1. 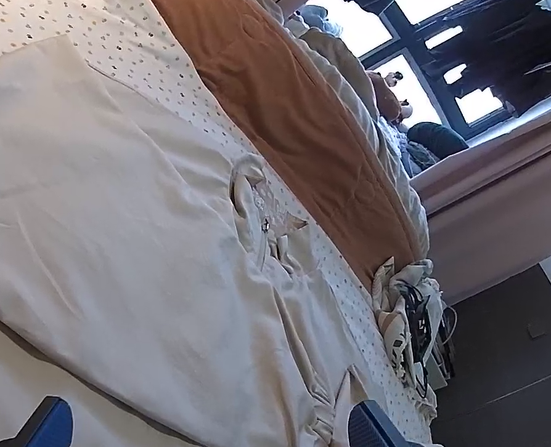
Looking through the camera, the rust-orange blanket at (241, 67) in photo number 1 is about 59cm away.
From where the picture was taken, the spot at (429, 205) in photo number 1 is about 150cm away.
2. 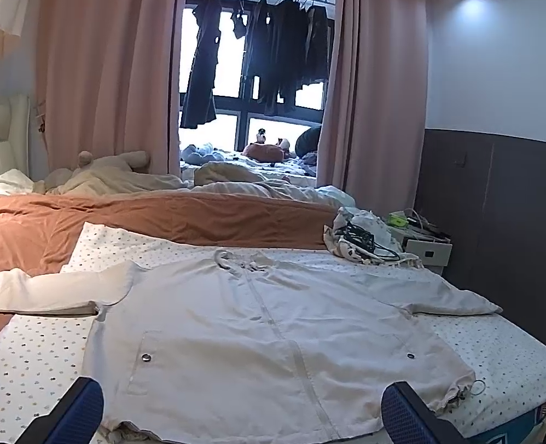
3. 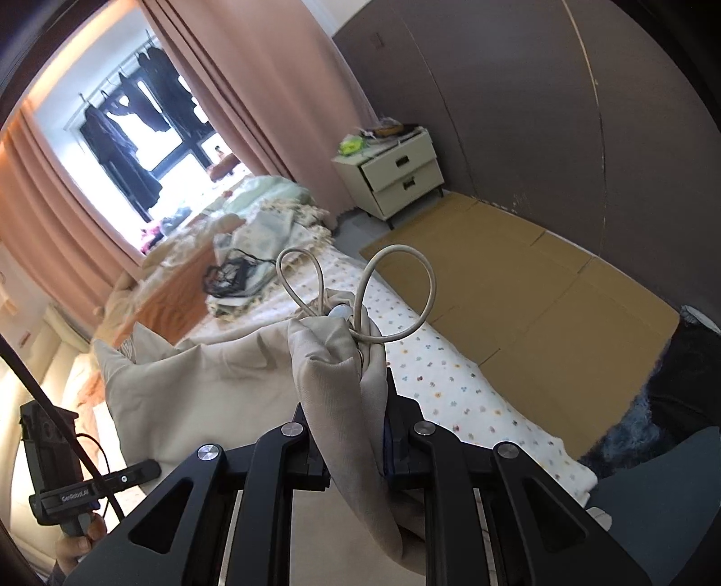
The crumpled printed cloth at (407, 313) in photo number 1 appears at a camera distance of 74cm.
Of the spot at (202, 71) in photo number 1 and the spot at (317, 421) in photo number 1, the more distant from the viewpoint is the spot at (202, 71) in photo number 1.
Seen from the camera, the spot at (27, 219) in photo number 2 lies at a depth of 85cm.
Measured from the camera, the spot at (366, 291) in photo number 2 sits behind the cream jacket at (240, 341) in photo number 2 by 30cm.
